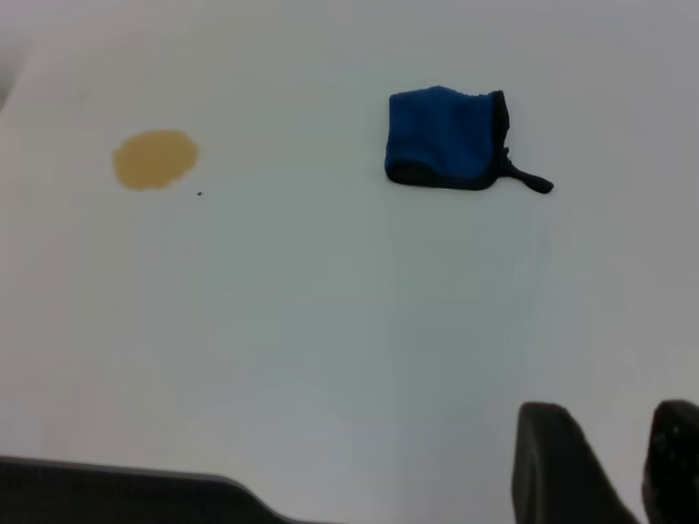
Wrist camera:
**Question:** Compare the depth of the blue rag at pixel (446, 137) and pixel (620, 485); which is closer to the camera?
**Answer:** Pixel (620, 485) is closer.

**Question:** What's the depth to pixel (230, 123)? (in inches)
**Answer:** Estimated at 25 inches.

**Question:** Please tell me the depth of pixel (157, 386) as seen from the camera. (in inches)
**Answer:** Depth: 20 inches.

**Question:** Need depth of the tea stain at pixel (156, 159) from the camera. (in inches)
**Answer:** The tea stain at pixel (156, 159) sits about 24 inches away.

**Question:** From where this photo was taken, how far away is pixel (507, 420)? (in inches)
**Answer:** Somewhere near 19 inches.

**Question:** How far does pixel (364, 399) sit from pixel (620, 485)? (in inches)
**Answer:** I get 7 inches.

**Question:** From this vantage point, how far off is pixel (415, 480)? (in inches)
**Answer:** Maybe 18 inches.

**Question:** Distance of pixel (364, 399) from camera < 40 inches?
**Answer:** yes

